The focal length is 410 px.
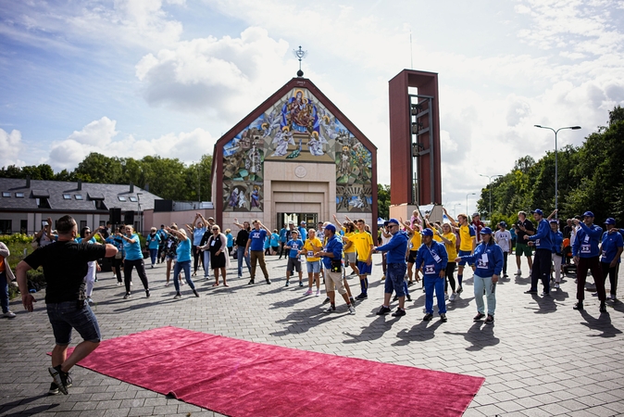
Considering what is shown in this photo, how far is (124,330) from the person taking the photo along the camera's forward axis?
764cm

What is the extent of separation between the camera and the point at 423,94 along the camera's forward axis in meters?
34.9

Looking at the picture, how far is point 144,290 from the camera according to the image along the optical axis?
12359 millimetres

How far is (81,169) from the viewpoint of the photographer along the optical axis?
79625 mm

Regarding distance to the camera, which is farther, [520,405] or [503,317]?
[503,317]

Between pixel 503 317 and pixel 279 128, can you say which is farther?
pixel 279 128

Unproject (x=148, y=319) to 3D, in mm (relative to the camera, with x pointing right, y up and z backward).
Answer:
(-3396, -2299, -8617)

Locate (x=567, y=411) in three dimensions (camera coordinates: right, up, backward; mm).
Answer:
(2461, -1960, -4000)

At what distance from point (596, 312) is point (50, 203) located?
59.7 metres

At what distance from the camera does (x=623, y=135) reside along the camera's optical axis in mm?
38188

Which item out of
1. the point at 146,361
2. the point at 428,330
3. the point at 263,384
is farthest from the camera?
the point at 428,330

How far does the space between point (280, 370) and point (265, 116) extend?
1216 inches

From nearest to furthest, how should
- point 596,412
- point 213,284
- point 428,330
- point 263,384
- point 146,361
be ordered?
point 596,412 → point 263,384 → point 146,361 → point 428,330 → point 213,284

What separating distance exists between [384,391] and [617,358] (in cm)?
355

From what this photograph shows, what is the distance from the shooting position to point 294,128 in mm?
35125

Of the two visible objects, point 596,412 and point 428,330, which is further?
point 428,330

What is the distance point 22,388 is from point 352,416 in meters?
3.79

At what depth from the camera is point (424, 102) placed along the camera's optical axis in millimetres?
34562

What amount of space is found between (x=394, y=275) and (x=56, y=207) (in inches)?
2217

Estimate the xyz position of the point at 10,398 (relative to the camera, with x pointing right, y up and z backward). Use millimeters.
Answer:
(-3239, -2045, -4457)

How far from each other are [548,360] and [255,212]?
95.1ft

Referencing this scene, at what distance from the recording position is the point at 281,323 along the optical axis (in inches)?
316

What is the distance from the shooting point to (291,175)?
1358 inches
